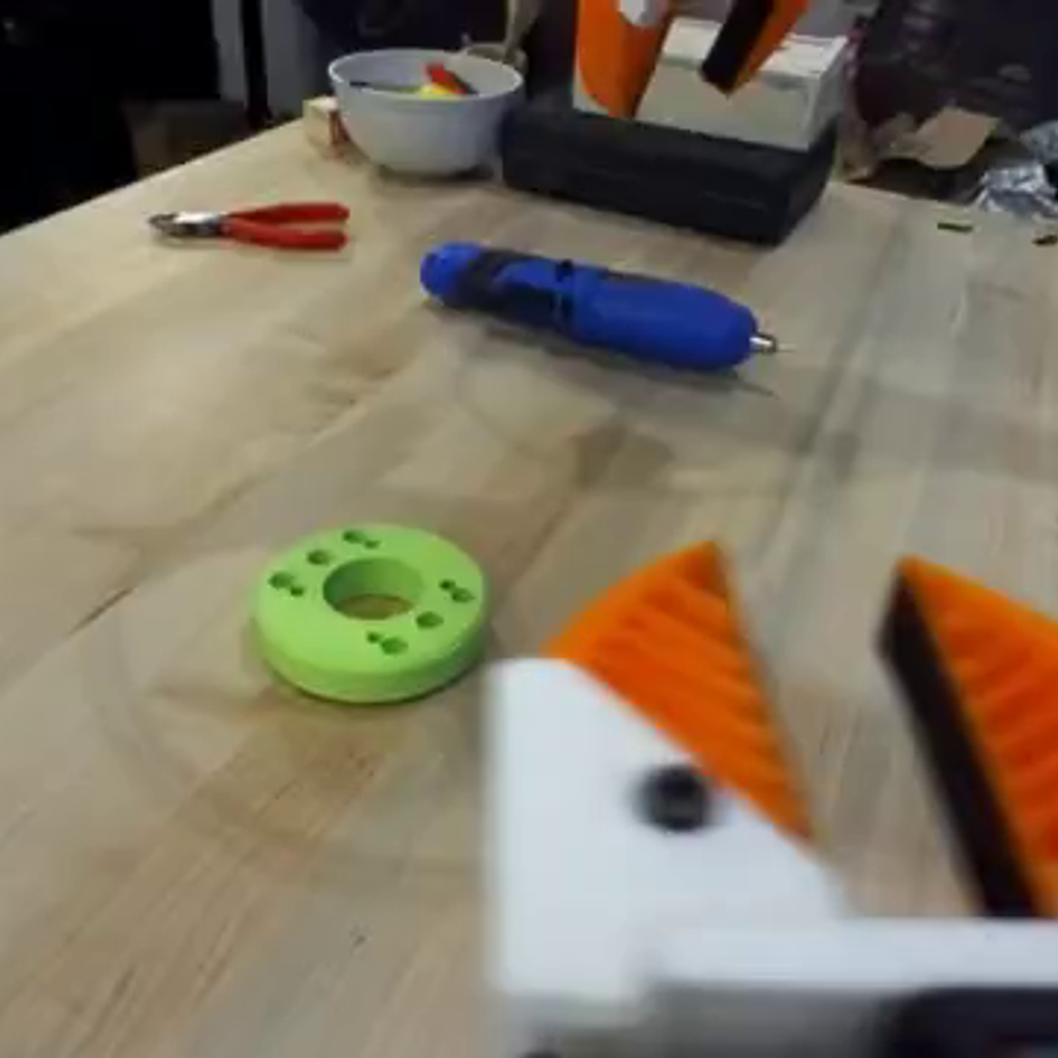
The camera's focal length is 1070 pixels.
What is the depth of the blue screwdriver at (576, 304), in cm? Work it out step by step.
Actual size ≈ 21.8 cm
Opposite edges: (423, 274), (777, 345)
Size in pixels = √((777 − 423)² + (345 − 274)²) = 361 px
Depth = focal length × actual size ÷ size in pixels = 1070 × 21.8 ÷ 361 = 64.6 cm
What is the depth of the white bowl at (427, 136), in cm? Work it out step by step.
Actual size ≈ 12.3 cm
Opposite edges: (342, 113), (504, 113)
Size in pixels = 504 − 342 = 162 px
Depth = focal length × actual size ÷ size in pixels = 1070 × 12.3 ÷ 162 = 81.2 cm
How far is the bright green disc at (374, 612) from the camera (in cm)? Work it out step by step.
Actual size ≈ 8.4 cm
Opposite edges: (254, 612), (483, 612)
Size in pixels = 483 − 254 = 229 px
Depth = focal length × actual size ÷ size in pixels = 1070 × 8.4 ÷ 229 = 39.2 cm
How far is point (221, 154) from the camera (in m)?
0.87
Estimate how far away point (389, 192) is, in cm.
83.1
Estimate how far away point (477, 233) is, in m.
0.77
